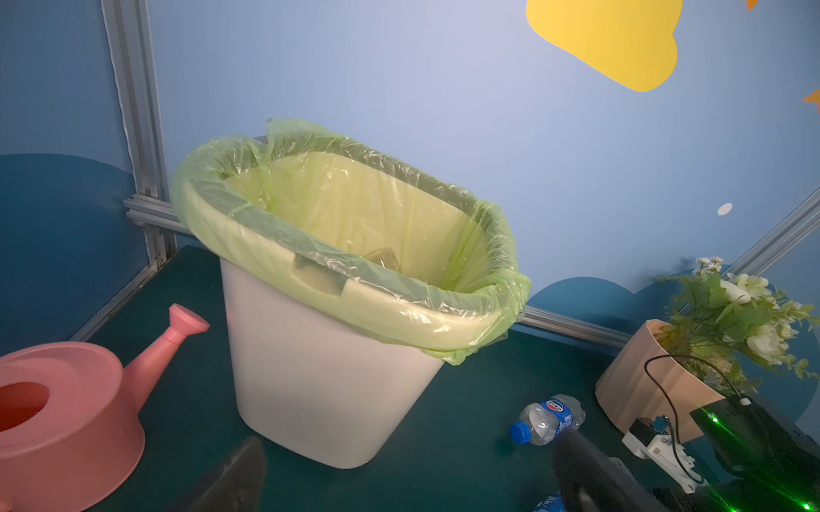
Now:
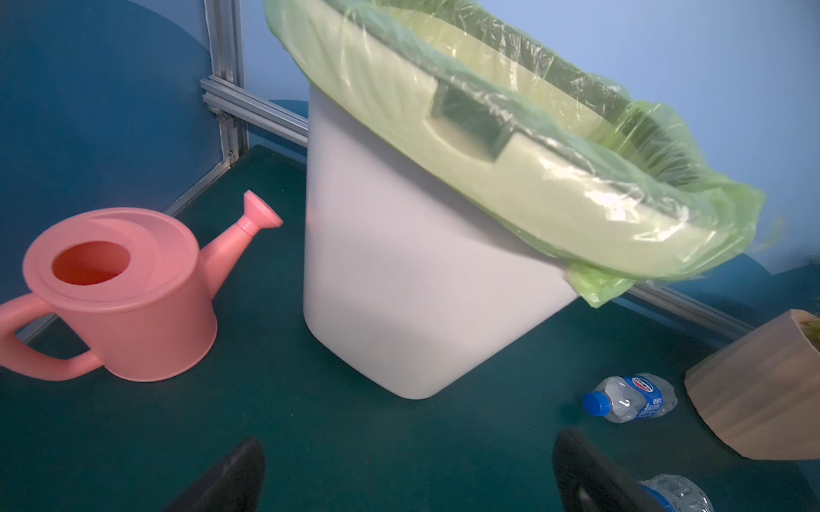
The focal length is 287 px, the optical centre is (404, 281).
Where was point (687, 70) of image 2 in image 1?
[525, 163]
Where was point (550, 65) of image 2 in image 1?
[418, 179]
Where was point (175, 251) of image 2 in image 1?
[97, 377]
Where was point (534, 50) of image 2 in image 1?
[405, 169]
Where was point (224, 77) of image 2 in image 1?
[149, 194]
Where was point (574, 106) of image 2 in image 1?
[442, 204]
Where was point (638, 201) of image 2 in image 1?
[428, 310]
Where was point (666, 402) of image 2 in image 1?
[576, 417]
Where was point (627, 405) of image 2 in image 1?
[544, 427]
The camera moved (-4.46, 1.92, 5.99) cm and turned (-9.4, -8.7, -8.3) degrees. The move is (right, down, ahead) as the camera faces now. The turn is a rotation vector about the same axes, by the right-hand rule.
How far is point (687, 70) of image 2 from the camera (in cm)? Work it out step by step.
Same point in image 1: (525, 163)
Lens distortion: small, but non-square pixels can throw off triangulation
Depth by eye ~ 35.8 cm
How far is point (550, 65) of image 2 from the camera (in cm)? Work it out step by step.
Same point in image 1: (418, 179)
Lens distortion: small, but non-square pixels can throw off triangulation
Depth by eye ~ 26.6 cm
